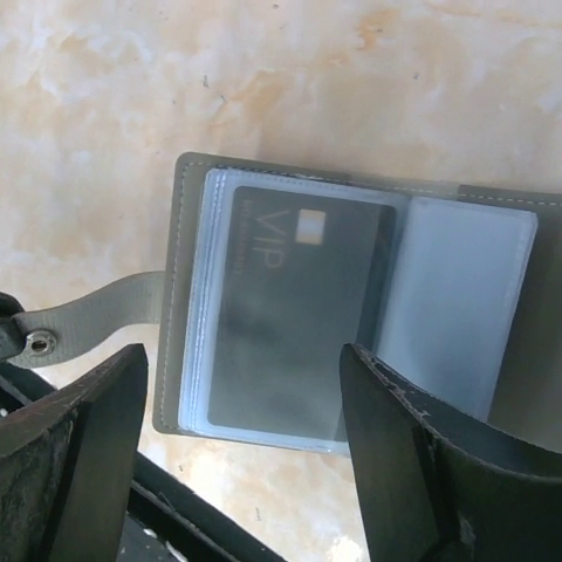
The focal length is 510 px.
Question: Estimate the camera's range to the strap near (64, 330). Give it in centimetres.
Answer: 16 centimetres

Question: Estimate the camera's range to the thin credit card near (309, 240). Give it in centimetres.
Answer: 16 centimetres

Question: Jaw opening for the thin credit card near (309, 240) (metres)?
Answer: 0.05 metres

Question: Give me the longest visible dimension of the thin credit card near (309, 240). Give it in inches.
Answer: 3 inches

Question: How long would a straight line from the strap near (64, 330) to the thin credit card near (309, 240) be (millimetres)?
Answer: 82 millimetres

